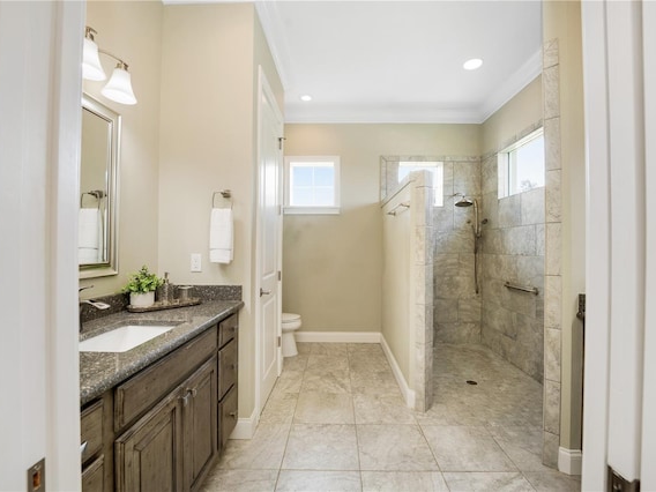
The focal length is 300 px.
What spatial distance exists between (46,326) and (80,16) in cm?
42

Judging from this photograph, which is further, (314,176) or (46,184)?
(314,176)

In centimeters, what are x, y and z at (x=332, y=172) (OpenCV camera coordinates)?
(6, -95, 389)

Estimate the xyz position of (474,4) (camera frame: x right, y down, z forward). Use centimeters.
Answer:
(106, -175, 215)

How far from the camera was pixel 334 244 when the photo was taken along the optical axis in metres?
3.84

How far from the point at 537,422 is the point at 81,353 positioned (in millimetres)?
2730

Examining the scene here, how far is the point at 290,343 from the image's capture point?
3361 millimetres

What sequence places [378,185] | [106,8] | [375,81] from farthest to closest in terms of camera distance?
[378,185] → [375,81] → [106,8]

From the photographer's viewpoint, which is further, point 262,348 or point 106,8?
point 262,348

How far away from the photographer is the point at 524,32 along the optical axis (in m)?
2.42

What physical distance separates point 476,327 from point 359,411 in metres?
2.22

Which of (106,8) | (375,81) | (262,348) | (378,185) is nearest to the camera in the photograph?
(106,8)

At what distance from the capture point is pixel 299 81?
3172mm

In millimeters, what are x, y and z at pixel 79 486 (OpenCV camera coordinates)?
(-356, 345, 441)

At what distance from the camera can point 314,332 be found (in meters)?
3.85

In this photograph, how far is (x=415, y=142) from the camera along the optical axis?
380 cm

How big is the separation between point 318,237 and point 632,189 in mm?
3530

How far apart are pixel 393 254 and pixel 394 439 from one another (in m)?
1.63

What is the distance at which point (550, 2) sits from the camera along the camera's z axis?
5.53 ft

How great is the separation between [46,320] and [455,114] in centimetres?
425

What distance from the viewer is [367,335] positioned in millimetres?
3813

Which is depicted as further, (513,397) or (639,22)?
(513,397)

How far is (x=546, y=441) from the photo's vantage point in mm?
1691
